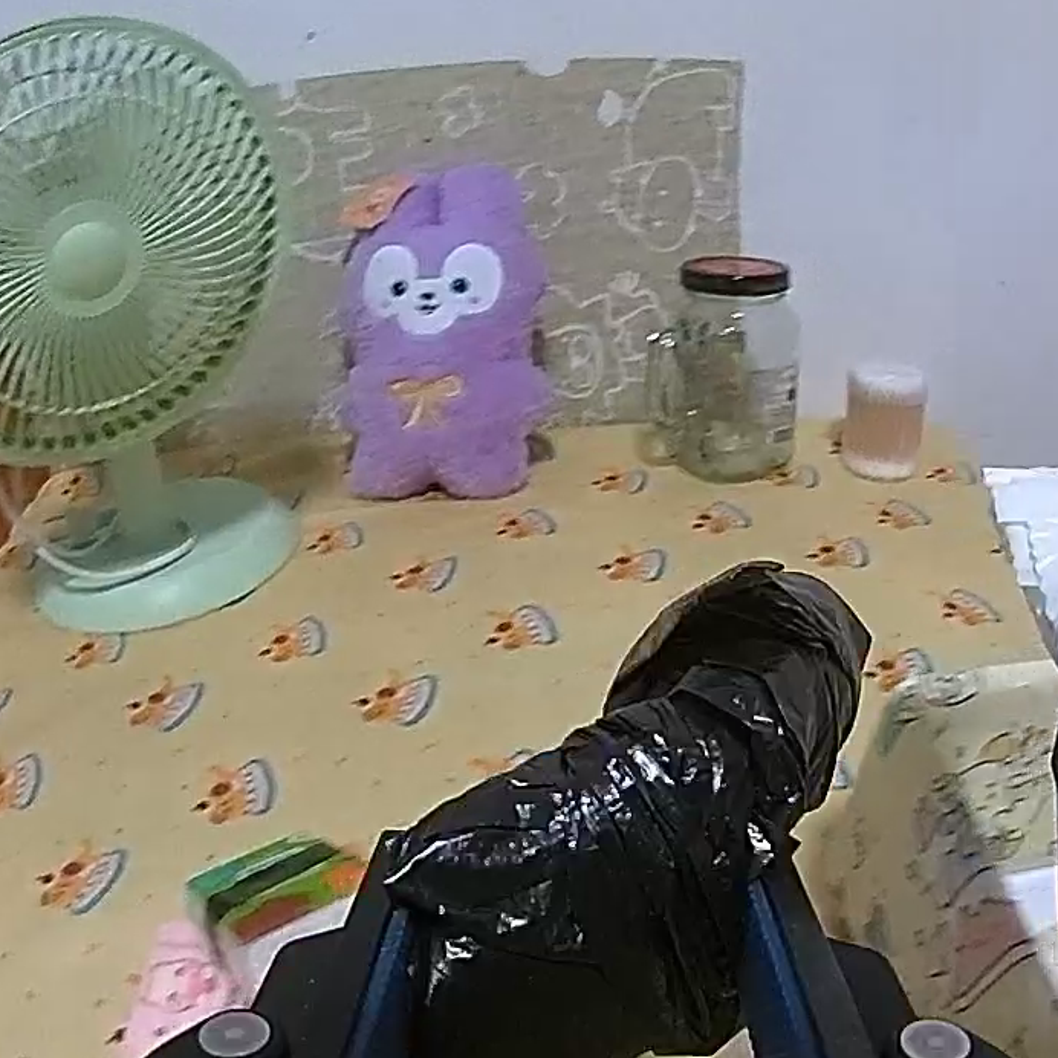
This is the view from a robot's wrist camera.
Which half of a mirrored copy of this photo contains the green desk fan, right or left?
right
After an up-down flip of the picture, where would the green desk fan sit relative to the purple plush toy: left or right?
left
Which of the purple plush toy or the green desk fan would a ball rolled straight from the camera at constant speed take longer to hit, if aimed at each in turn?
the purple plush toy
If the green packet at x=275, y=879 were picked up and set down right beside the purple plush toy, would it have moved mostly away from the camera or toward the camera?
away from the camera
